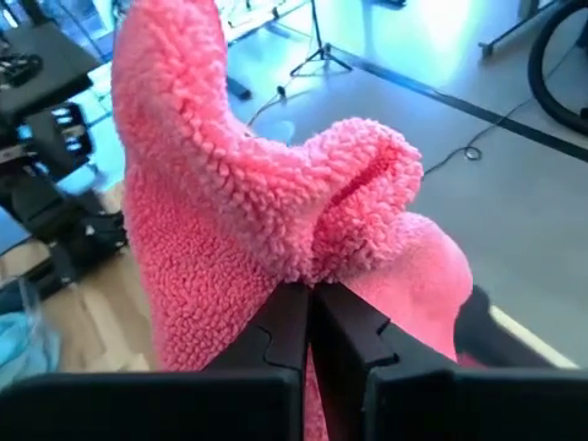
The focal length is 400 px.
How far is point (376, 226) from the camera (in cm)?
10.4
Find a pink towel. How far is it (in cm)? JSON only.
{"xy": [257, 213], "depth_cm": 10.0}
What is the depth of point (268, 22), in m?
3.374
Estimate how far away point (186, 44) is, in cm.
10.3
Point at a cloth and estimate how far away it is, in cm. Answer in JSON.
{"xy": [1, 353], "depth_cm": 54.2}
